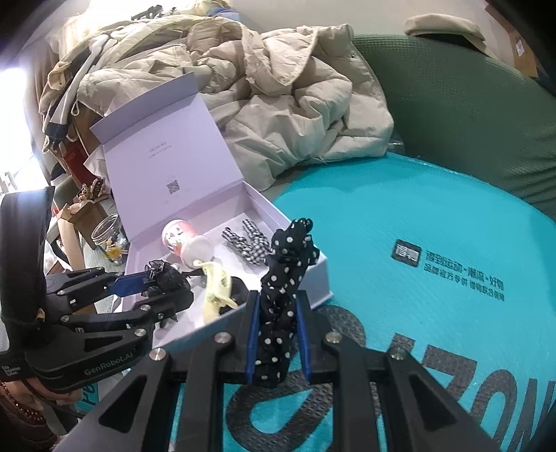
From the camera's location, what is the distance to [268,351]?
10.1 centimetres

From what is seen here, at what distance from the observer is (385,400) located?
53 mm

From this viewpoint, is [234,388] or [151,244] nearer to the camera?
[234,388]

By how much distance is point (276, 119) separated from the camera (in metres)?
0.35

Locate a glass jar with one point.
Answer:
(108, 233)

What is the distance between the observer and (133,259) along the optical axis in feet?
0.93

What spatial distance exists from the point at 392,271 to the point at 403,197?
16.3 centimetres

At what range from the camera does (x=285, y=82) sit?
0.32 m

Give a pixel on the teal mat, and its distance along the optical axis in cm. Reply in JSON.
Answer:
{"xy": [417, 243], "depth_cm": 24.5}

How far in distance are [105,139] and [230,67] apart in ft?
1.01

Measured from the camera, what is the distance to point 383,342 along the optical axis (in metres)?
0.17

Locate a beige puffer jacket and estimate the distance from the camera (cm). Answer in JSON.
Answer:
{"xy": [278, 87], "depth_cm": 32.4}

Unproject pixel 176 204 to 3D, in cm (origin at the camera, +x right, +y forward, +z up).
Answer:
(-16.2, 31.6, 6.0)

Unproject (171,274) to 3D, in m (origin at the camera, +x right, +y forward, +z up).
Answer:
(-0.086, 0.159, -0.027)

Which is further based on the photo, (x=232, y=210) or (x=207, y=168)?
(x=232, y=210)

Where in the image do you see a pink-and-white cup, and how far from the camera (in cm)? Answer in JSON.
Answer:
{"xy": [184, 240], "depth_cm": 26.5}

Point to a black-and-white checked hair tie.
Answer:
[246, 243]

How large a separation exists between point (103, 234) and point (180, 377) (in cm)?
39.4

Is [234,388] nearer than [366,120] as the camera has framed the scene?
Yes

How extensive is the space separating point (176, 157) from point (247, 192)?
14.1 centimetres

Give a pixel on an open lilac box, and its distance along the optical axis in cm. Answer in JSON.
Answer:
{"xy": [321, 275], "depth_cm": 18.9}

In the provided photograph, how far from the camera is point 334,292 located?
227 mm

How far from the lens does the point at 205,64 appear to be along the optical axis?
0.33 m
